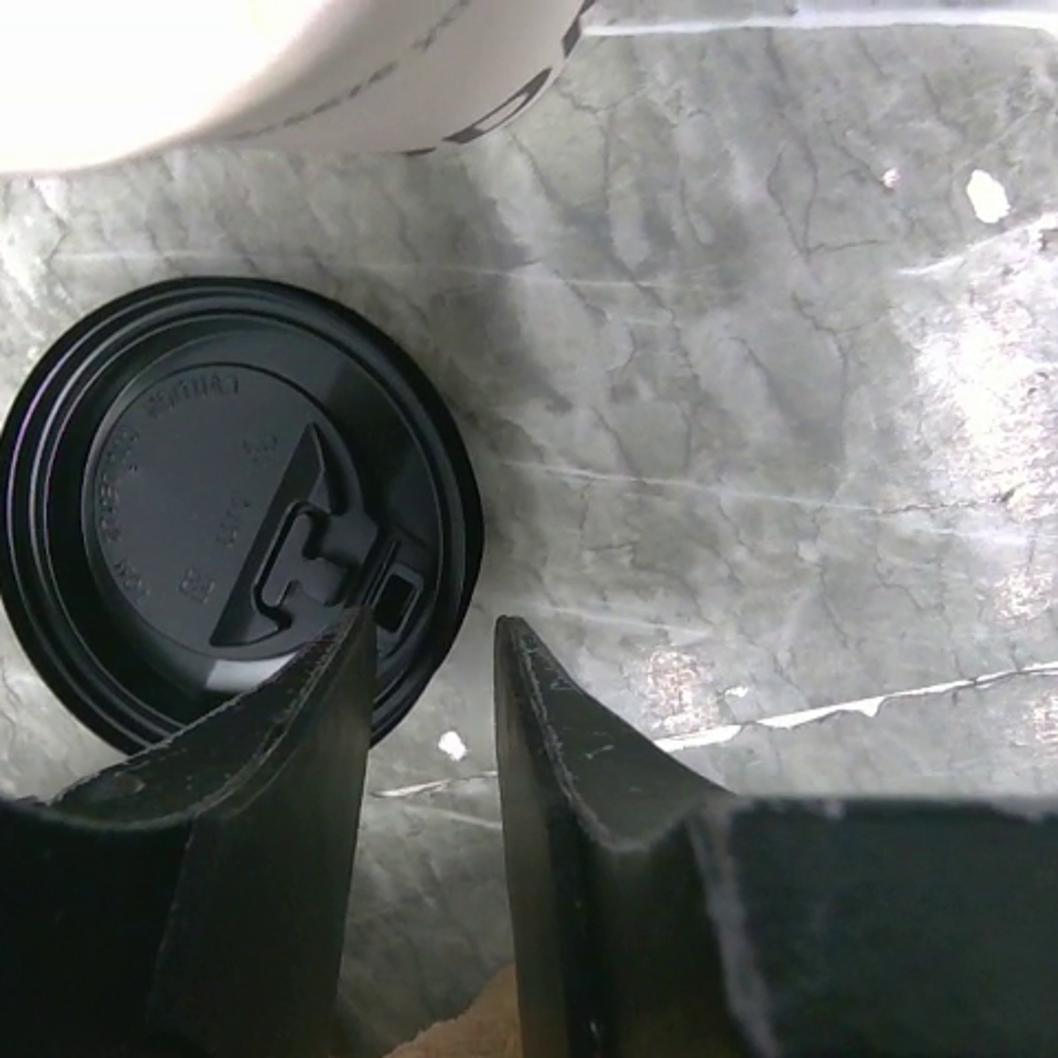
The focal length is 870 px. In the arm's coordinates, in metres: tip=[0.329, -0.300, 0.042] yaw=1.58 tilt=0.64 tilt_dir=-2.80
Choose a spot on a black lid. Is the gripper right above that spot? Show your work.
Black lid: at (234, 468)
Where the gripper would land: (457, 607)
Error right in the image ~ -0.043 m
Error up in the image ~ 0.024 m
Image right, in the arm's axes = (cos(yaw), sin(yaw)) = (cos(1.58), sin(1.58)) = (-0.009, 1.000)
Image up, in the arm's axes = (-sin(yaw), cos(yaw)) = (-1.000, -0.009)
Move = error right * image right + error up * image up = -0.043 * (-0.009, 1.000) + 0.024 * (-1.000, -0.009) = (-0.024, -0.043) m
Target = tip + move = (0.329, -0.300) + (-0.024, -0.043) = (0.305, -0.343) m
Length of the move = sqrt((-0.024)**2 + (-0.043)**2) = 0.049 m
Lined up (within 0.02 m)? 0.049 >= 0.02, so no
